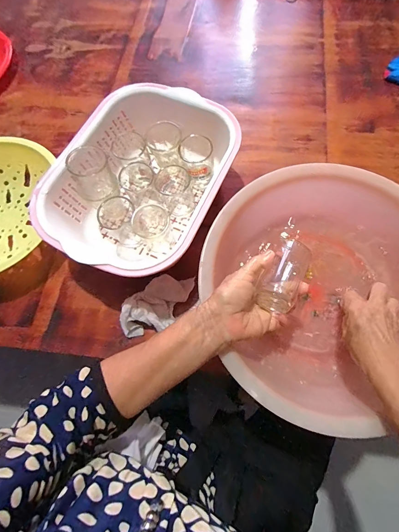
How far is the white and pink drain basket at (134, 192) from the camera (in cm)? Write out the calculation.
Edge pixels: (180, 87), (87, 265)
Real span ≈ 32.8 cm
Span in the image = √((180 − 87)² + (265 − 87)²) = 201 px
Focal length ≈ 280 px
Distance from the camera = focal length × real span ÷ span in the image = 280 × 32.8 ÷ 201 = 45.7 cm
